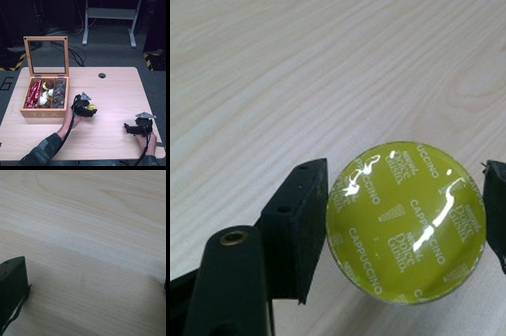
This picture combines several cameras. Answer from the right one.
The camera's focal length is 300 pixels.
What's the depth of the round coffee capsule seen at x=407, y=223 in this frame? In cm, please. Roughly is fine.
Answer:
9cm
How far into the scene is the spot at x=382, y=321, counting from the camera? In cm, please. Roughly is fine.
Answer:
14cm
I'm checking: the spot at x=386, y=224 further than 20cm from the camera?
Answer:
no
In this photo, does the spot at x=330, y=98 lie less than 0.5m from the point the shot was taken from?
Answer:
yes
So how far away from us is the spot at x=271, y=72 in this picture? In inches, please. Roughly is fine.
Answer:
9in
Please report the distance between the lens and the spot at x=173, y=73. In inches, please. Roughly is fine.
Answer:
9in
